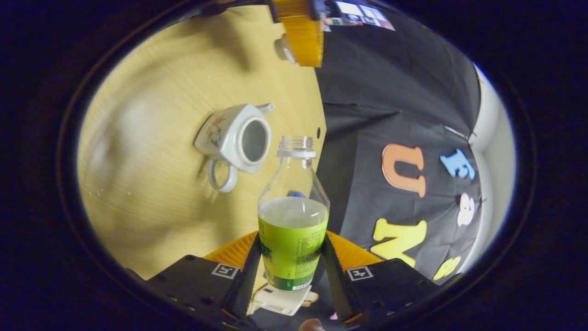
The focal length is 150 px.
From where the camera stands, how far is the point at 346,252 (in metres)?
0.093

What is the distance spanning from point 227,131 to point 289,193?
0.264 feet

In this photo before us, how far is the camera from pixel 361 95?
2.574 feet

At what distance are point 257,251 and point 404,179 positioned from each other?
0.800 metres

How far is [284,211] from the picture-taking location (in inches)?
4.03

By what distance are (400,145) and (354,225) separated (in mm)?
613

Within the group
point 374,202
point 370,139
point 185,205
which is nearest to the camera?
point 185,205

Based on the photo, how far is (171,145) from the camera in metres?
0.116

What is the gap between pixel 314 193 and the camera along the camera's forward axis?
11.1 cm

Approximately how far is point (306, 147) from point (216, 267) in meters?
0.116

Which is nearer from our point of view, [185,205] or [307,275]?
[307,275]

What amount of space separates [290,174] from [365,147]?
76.2cm

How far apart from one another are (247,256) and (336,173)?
0.657 meters

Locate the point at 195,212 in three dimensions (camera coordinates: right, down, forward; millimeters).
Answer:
(-133, 65, 154)

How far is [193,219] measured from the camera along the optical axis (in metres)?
0.150

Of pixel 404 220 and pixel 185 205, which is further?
pixel 404 220

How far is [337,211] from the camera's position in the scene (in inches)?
23.72

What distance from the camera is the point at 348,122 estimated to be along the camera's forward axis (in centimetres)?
85.8

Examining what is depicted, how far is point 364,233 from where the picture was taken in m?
0.527

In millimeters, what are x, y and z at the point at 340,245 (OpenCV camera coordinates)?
(38, 73, 105)

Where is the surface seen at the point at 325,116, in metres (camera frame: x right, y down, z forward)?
(0.201, -0.396, 0.909)

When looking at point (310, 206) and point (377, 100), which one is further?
point (377, 100)

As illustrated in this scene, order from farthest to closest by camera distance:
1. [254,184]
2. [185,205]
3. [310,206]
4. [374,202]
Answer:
[374,202] → [254,184] → [185,205] → [310,206]
